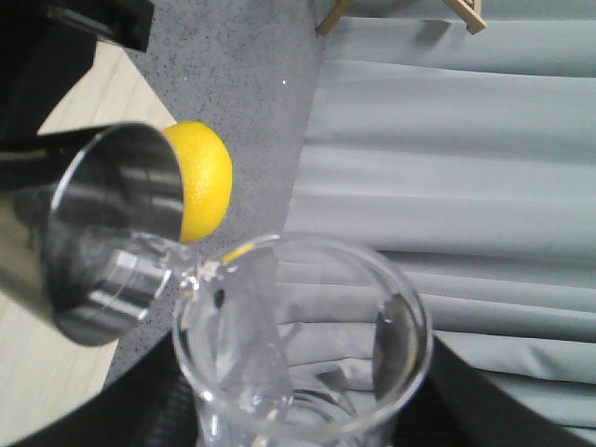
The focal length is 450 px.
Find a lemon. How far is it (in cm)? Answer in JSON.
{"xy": [203, 157], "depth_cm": 29.1}
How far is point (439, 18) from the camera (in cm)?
83.8
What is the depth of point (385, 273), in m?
0.099
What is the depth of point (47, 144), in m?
0.102
